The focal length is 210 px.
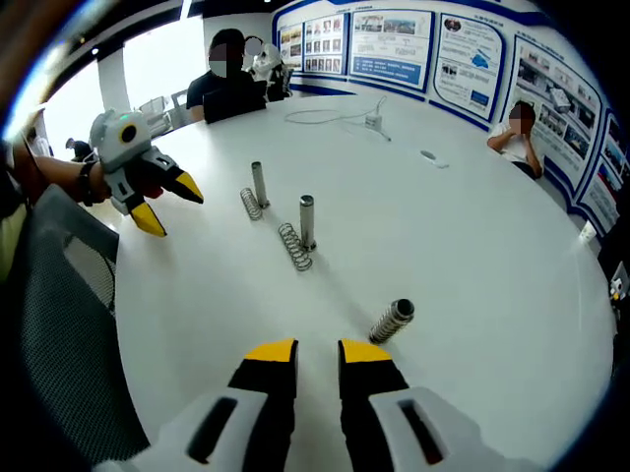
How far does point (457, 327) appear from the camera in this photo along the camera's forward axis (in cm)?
14.4

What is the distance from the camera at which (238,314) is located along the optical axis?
0.154 meters

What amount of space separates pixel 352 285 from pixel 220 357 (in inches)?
4.96

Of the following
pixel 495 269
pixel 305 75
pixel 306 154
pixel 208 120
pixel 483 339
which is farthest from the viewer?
pixel 305 75

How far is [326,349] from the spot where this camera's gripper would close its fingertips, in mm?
21

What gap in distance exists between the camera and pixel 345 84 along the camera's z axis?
2.291 meters

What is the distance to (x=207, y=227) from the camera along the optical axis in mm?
218

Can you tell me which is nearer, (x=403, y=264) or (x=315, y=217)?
(x=403, y=264)

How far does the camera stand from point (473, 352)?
127 millimetres

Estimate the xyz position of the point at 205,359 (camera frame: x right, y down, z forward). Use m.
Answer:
(-0.088, 0.091, 0.125)

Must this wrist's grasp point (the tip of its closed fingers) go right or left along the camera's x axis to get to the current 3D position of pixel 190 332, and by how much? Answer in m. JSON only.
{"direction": "left", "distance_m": 0.111}

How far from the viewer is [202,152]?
0.369 m

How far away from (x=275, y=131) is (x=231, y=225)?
1.068 feet

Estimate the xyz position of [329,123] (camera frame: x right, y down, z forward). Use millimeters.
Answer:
(28, -315, 481)

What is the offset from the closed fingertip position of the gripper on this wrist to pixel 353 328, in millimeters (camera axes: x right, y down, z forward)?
(23, 5, 24)

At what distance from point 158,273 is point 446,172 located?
0.487 metres

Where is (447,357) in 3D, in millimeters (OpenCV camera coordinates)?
(107, 95, 128)

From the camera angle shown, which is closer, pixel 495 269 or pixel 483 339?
pixel 483 339

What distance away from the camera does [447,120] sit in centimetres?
78.7

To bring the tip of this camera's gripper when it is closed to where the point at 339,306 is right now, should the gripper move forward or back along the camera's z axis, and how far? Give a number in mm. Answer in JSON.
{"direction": "forward", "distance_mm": 37}

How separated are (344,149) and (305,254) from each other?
0.843 ft

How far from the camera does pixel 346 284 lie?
0.577 ft

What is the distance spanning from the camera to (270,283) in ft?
0.573

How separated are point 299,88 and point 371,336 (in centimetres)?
420.5

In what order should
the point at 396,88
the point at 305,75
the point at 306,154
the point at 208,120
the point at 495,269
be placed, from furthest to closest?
the point at 305,75 → the point at 396,88 → the point at 208,120 → the point at 306,154 → the point at 495,269

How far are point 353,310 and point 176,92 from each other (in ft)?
5.044

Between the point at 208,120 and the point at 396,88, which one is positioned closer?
the point at 208,120
